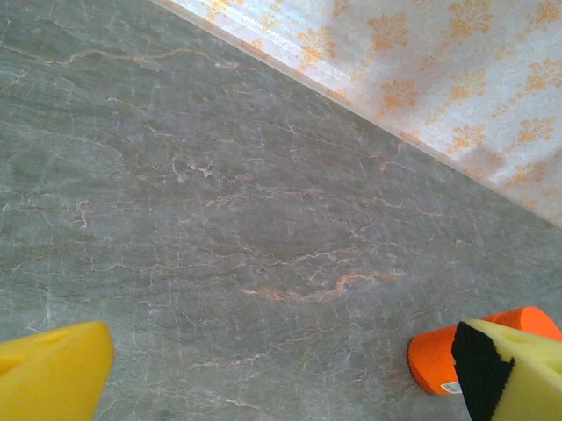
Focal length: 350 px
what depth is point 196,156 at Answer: The estimated depth of point 196,156 from the camera is 32.5 cm.
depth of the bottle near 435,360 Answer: From where the picture was taken, the bottle near 435,360 is about 29.0 cm away.
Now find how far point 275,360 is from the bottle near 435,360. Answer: Point 275,360 lies at a distance from the bottle near 435,360 of about 13.9 cm.
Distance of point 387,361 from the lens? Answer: The camera is separated from point 387,361 by 30.5 cm.
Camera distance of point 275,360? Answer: The camera sees point 275,360 at a depth of 26.0 cm.
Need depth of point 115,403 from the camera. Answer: The camera is separated from point 115,403 by 20.3 cm.
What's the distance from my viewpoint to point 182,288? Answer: From the viewpoint of this photo, point 182,288 is 25.6 cm away.
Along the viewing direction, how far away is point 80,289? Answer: By my estimate, point 80,289 is 22.5 cm from the camera.
